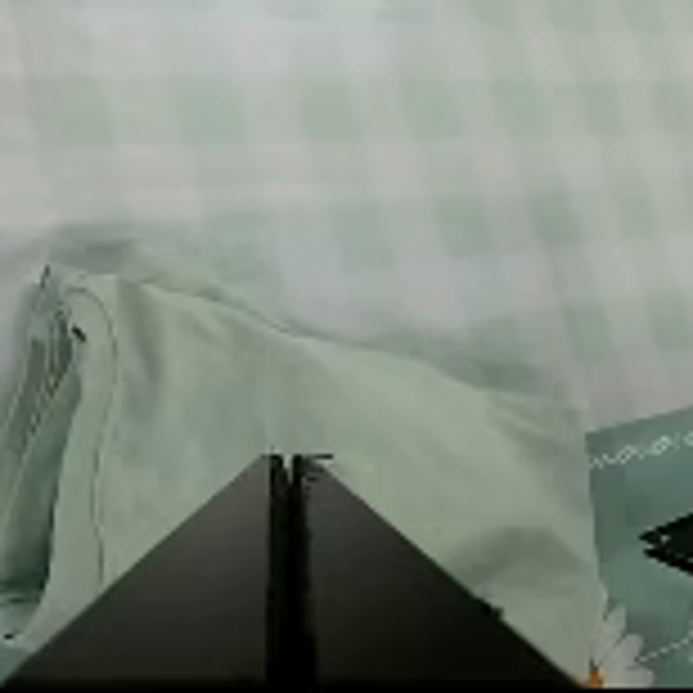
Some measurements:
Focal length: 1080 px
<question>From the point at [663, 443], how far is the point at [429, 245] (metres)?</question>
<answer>about 0.204 m</answer>
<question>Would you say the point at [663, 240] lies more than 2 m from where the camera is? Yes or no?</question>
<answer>no</answer>
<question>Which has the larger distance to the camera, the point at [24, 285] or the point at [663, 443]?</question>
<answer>the point at [663, 443]</answer>
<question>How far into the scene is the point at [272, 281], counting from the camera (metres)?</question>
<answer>about 0.571 m</answer>
